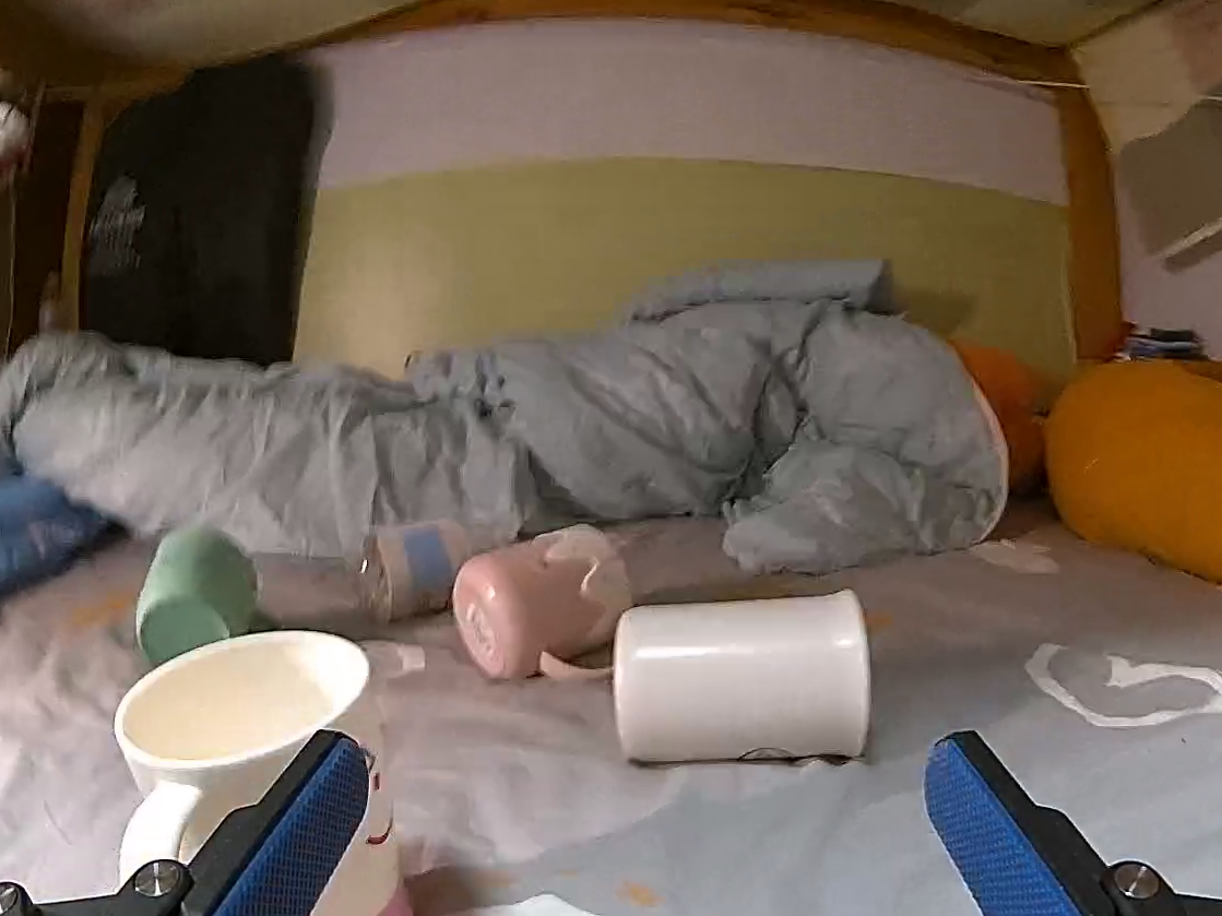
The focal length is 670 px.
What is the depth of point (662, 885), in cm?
21.6
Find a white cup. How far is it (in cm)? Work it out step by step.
Position in the image: (743, 674)
Endpoints: (612, 684), (871, 674)
Span in the image = sqrt((871 - 612)^2 + (684 - 674)^2) = 259 px
Real span: about 11.2 cm
Distance from the camera = focal length * real span / span in the image = 670 * 11.2 / 259 = 29.0 cm
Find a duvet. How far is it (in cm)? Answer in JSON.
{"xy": [538, 438], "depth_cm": 72.5}
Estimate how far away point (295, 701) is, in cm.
18.6
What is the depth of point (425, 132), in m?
0.951
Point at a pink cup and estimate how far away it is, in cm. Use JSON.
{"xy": [528, 608], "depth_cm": 38.8}
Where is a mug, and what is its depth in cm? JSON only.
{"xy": [234, 764], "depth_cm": 12.5}
